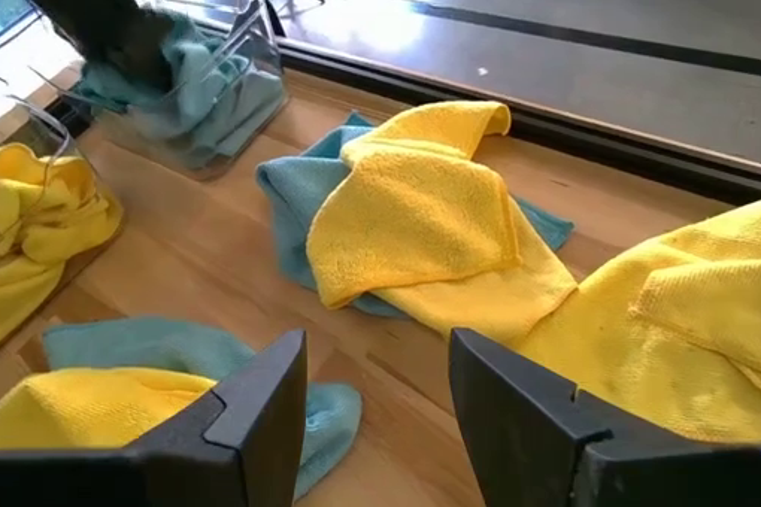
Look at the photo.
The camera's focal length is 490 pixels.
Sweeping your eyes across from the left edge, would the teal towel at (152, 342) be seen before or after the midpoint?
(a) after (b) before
b
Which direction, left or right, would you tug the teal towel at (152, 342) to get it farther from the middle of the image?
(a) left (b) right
a
